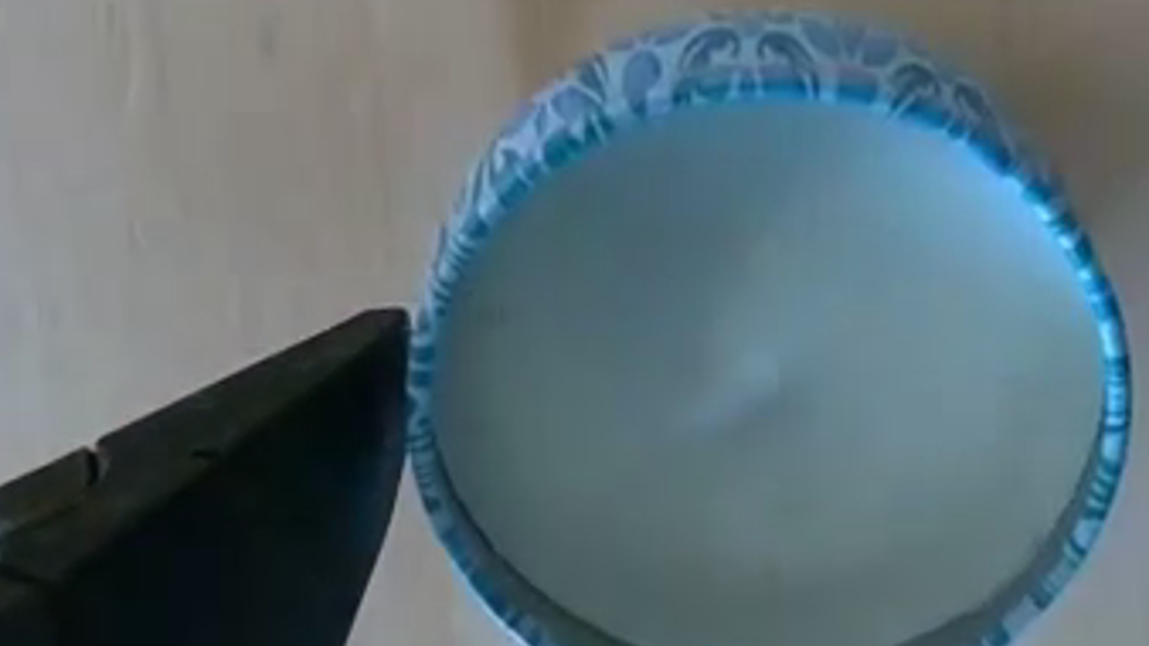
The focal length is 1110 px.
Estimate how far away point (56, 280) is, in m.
0.124
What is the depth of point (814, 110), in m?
0.087
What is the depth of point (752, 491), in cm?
9.8
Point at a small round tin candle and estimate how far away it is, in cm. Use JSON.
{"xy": [766, 358], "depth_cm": 9.6}
